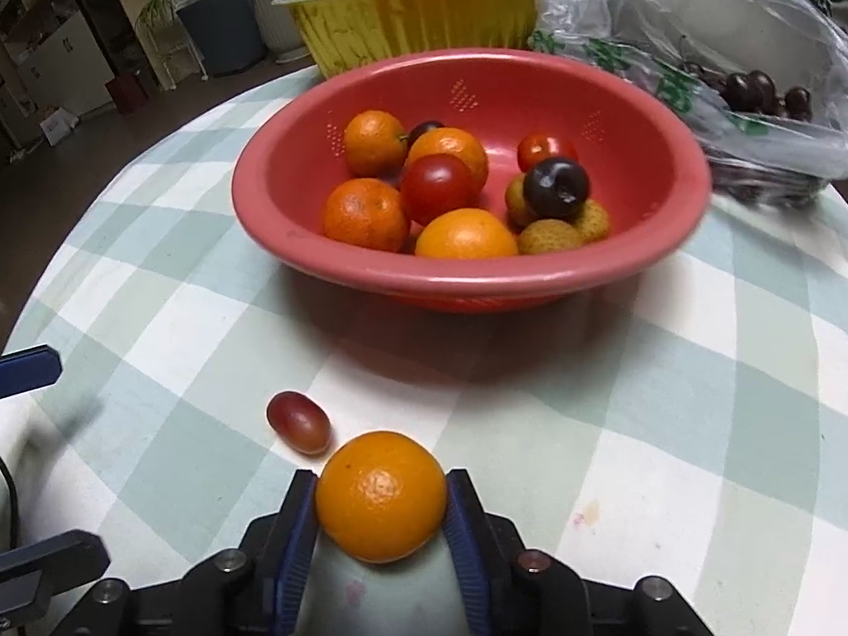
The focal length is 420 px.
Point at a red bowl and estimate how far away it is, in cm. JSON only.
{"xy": [655, 186], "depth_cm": 13.0}
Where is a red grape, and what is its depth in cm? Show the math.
Pixel: (297, 422)
Edges: (283, 442), (319, 406)
Span in pixels = √((319 − 283)² + (442 − 406)²) = 51 px
True span ≈ 1.7 cm
Distance from the camera = focal length × true span ÷ span in pixels = 420 × 1.7 ÷ 51 = 14.0 cm
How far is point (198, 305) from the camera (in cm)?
20.1
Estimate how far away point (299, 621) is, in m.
0.119
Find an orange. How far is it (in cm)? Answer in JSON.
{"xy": [382, 494], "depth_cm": 10.3}
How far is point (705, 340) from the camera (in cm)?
13.7
